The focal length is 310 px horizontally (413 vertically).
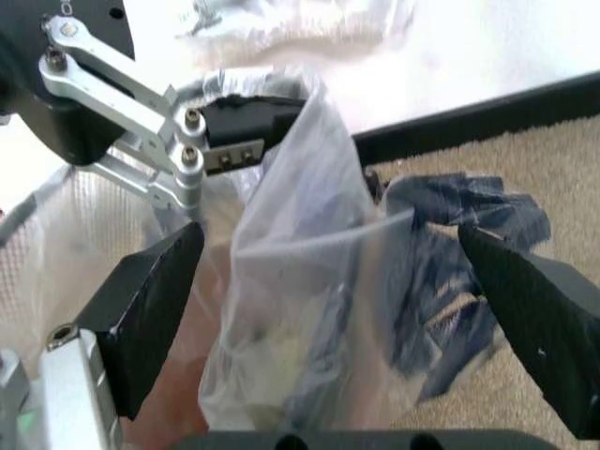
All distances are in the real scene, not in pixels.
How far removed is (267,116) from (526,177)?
0.417 m

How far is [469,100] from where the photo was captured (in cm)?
42.7

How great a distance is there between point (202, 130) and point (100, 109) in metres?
0.033

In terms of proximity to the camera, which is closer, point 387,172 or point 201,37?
point 201,37

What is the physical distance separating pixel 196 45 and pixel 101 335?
35.8 centimetres

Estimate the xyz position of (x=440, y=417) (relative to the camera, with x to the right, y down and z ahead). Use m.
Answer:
(0.141, 0.142, 0.300)

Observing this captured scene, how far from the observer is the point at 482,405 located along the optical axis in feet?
0.962

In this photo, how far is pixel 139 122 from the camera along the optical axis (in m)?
0.103

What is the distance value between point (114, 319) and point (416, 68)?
43.4cm

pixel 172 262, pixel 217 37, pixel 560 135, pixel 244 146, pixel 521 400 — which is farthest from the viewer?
pixel 560 135

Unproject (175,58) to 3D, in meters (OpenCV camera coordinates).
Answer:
(-0.151, -0.156, 0.376)

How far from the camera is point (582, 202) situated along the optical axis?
0.362 m

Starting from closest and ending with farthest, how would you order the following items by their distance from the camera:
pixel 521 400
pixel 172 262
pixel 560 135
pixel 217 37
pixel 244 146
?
1. pixel 172 262
2. pixel 244 146
3. pixel 521 400
4. pixel 217 37
5. pixel 560 135

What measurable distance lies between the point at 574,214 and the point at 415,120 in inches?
8.21

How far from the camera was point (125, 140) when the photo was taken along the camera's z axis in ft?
0.375

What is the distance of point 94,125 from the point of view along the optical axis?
10.5cm

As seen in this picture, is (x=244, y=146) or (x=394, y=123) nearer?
(x=244, y=146)

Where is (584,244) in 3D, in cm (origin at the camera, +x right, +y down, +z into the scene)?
(32.0, 1.5, 33.7)

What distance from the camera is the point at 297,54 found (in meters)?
0.400

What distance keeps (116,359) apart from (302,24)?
0.346 m

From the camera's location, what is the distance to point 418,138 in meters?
0.464

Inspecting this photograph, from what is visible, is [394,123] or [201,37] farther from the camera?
[394,123]

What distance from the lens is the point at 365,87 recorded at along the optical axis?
436 mm
